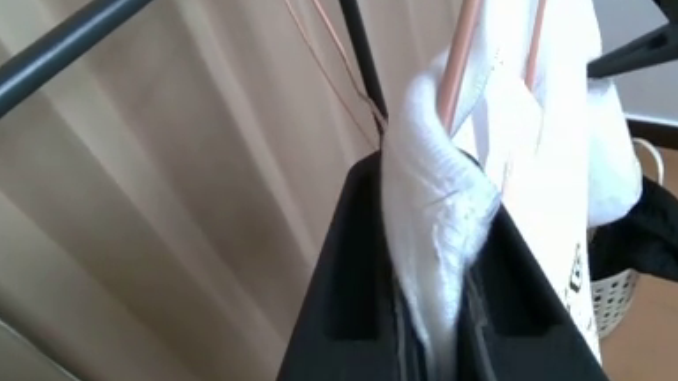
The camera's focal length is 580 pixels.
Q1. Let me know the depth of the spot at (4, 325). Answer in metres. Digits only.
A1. 0.633

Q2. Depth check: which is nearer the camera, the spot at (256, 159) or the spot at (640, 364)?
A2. spot at (256, 159)

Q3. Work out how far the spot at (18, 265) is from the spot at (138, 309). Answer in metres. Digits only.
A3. 0.186

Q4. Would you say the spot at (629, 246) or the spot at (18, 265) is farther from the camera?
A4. spot at (629, 246)

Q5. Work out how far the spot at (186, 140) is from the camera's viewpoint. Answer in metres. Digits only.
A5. 0.765

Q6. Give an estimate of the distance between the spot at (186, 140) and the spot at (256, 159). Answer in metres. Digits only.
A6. 0.138

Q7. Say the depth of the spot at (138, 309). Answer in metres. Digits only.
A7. 0.779

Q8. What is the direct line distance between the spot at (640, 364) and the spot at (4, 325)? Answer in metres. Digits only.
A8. 1.202

